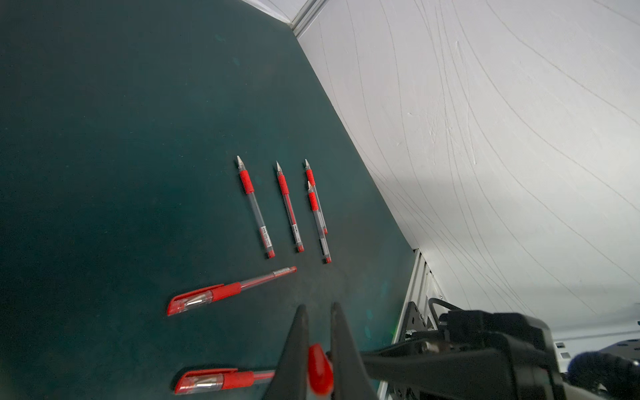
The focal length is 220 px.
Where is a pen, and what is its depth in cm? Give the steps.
Pixel: (245, 178)
Endpoints: (238, 156), (272, 257)
Span in pixels = sqrt((272 - 238)^2 + (257 - 156)^2) = 107 px
Physical span ≈ 13.4 cm
Depth = focal length * physical span / span in pixels = 220 * 13.4 / 107 = 27.6 cm
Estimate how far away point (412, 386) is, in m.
0.133
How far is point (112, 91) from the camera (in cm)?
22.4
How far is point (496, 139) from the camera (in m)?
0.511
